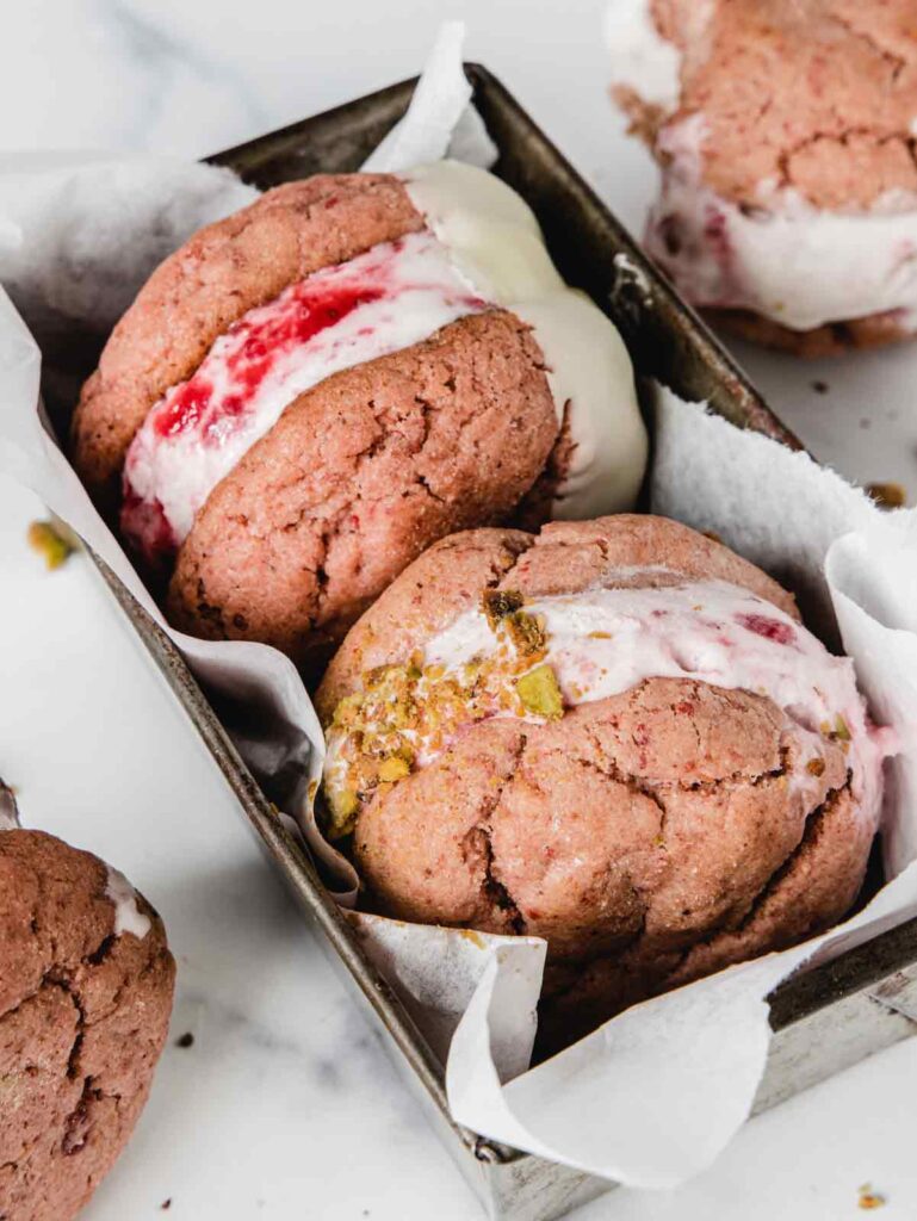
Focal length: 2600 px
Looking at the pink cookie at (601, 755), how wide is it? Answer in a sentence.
The pink cookie at (601, 755) is roughly 2.9 inches across.
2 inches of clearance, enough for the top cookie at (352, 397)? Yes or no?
No.
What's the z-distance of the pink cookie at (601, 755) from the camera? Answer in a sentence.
Relative to the camera, the pink cookie at (601, 755) sits at a depth of 13.2 inches.
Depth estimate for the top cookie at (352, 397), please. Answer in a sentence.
The camera is separated from the top cookie at (352, 397) by 14.2 inches.
